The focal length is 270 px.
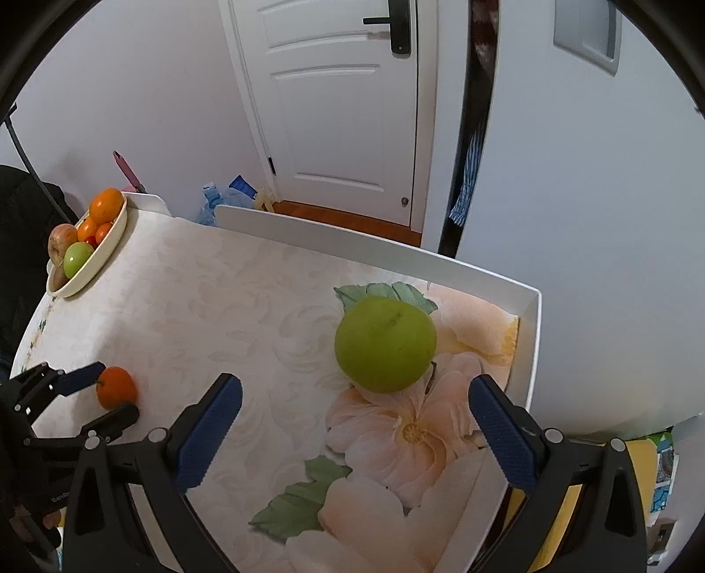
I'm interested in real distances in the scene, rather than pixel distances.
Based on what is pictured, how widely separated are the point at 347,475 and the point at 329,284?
0.126 meters

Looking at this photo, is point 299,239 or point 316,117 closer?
point 299,239

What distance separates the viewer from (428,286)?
0.170 meters

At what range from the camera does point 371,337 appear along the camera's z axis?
0.119 meters

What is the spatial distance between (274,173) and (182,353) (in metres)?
1.358

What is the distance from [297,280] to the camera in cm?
19.6

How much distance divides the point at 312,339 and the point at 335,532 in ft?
0.393

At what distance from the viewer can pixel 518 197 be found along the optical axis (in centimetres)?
16.3

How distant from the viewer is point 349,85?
29.77 inches

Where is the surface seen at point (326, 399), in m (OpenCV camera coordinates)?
(-0.016, 0.057, 0.149)

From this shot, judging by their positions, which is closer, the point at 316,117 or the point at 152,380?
the point at 152,380

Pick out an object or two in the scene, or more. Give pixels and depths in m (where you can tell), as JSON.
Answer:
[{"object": "white door", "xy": [344, 110], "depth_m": 0.862}, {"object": "green apple", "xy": [386, 344], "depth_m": 0.118}, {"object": "bowl", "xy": [106, 247]}]

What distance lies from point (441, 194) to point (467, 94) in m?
0.087

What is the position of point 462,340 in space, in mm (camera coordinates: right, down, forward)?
(67, 24, 155)

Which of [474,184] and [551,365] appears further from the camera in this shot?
[551,365]

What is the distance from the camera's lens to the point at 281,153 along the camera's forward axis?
1158 millimetres

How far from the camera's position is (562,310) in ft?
0.738

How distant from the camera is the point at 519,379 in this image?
121 millimetres
